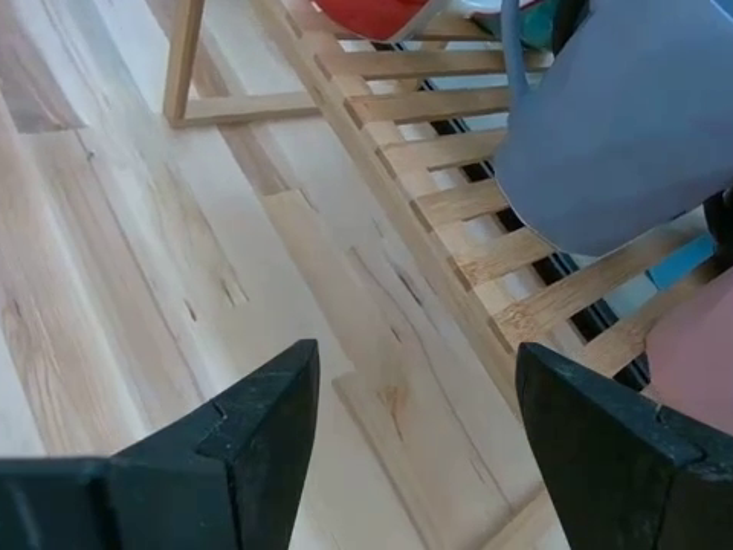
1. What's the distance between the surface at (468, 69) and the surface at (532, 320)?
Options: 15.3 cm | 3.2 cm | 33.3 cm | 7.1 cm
15.3 cm
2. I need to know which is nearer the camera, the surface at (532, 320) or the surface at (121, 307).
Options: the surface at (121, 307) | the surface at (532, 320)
the surface at (532, 320)
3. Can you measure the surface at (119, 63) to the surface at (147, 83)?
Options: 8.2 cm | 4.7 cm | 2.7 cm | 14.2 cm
2.7 cm
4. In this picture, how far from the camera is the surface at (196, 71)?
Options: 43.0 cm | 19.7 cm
43.0 cm
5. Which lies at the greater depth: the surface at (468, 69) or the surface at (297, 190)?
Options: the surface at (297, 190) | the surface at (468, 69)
the surface at (297, 190)
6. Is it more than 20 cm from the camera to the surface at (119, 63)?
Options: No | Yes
Yes
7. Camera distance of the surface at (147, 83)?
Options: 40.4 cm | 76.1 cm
40.4 cm
